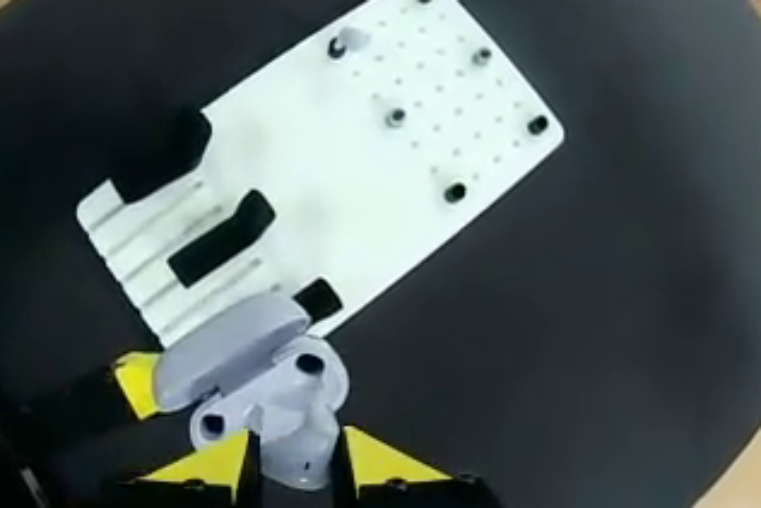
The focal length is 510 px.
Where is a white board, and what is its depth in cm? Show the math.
Pixel: (384, 145)
Edges: (245, 80), (396, 279)
Apparent size = √((396 - 245)² + (279 - 80)²) = 250 px
Real size ≈ 15.8 cm
Depth = focal length · real size / apparent size = 510 · 15.8 / 250 = 32.2 cm
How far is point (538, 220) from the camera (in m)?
0.319
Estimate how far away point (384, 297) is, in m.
0.311
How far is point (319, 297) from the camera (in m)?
0.268
